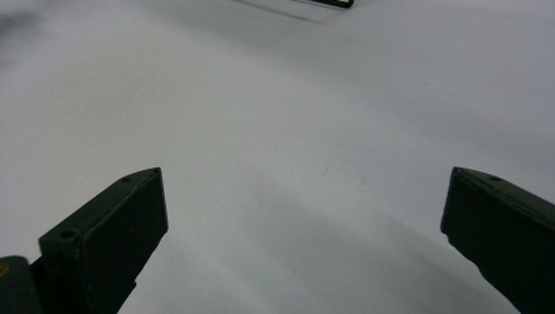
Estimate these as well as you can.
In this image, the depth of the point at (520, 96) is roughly 15 cm.
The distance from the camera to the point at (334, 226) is 13 cm.
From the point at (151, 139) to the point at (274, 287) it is 12 cm.
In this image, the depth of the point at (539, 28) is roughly 17 cm.
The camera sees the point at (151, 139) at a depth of 18 cm.
